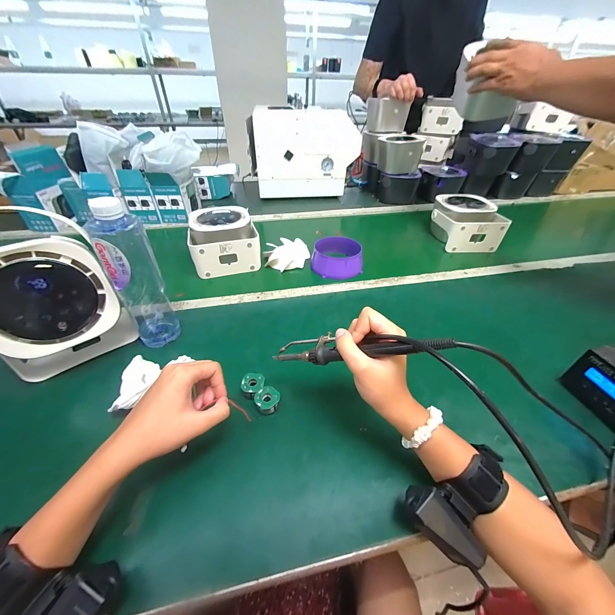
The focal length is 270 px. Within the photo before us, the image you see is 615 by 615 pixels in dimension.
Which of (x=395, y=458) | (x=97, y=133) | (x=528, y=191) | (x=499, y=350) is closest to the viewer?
(x=395, y=458)

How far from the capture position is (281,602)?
25.72 inches

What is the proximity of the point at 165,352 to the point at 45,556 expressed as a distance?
0.265m

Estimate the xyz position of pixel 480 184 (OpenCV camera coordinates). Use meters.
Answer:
(0.685, -0.488, 1.051)

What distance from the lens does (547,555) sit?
21.4 centimetres

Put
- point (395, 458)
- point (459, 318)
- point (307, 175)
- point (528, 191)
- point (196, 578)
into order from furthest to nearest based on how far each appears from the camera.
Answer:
1. point (528, 191)
2. point (307, 175)
3. point (459, 318)
4. point (395, 458)
5. point (196, 578)

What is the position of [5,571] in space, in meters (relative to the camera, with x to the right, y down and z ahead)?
(-0.211, 0.184, 0.186)

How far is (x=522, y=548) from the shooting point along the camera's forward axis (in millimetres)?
226

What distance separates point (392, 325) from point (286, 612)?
0.829m

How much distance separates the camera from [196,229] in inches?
24.04

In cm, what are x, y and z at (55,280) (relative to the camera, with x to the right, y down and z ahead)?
(-32.1, -3.4, 33.8)

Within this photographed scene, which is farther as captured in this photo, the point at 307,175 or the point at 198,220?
the point at 307,175

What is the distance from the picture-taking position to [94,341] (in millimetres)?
435

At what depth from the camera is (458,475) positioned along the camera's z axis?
245 millimetres

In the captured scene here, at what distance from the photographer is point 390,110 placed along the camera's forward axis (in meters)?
0.962

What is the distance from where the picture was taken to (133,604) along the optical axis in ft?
0.728

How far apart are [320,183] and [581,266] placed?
0.812 m

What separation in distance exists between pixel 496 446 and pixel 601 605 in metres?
0.135

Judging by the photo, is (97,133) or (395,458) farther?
(97,133)

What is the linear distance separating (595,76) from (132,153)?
3.426 ft

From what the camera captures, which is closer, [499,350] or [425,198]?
[499,350]

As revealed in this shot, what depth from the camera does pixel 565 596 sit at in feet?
0.680

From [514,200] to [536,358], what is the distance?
0.980 m
